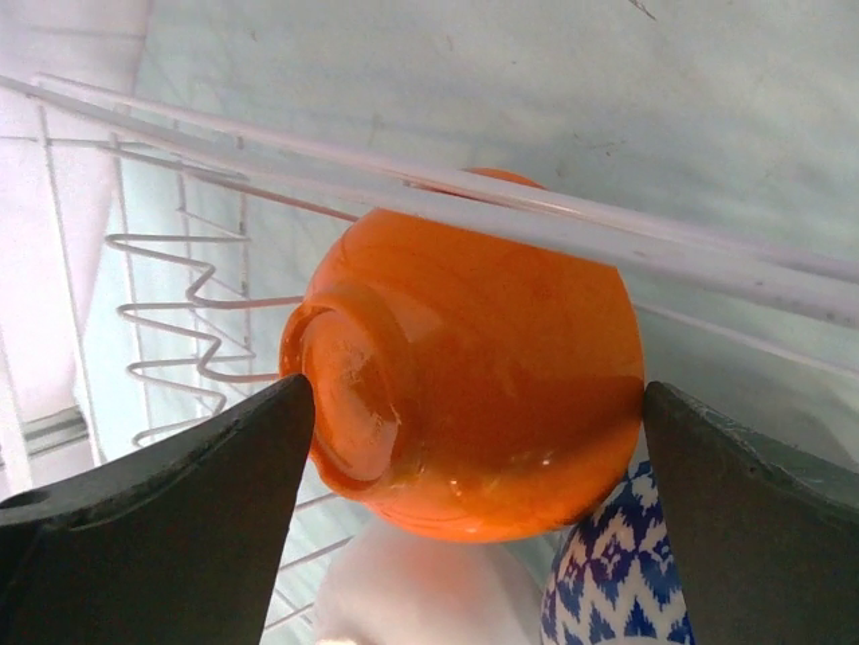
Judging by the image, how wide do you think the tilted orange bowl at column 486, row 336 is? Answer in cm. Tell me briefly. It measures about 9.6cm.
